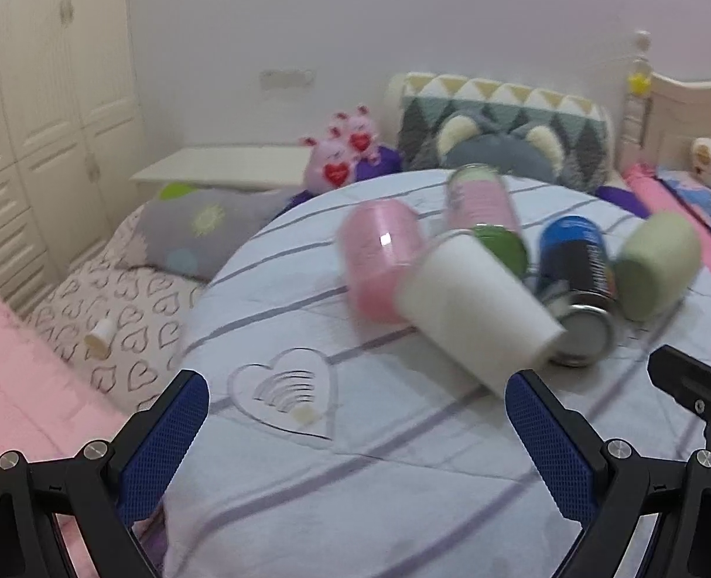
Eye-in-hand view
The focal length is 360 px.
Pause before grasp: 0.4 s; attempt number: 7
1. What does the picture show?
A gripper reaches toward several cups and cans lying on a striped, pale bed-like surface in a bedroom.
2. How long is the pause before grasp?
0.4 s
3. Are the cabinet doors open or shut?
The cabinet doors are shut.
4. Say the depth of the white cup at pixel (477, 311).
7.2 in.
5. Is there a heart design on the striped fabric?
Yes, a heart outline is on the striped fabric.
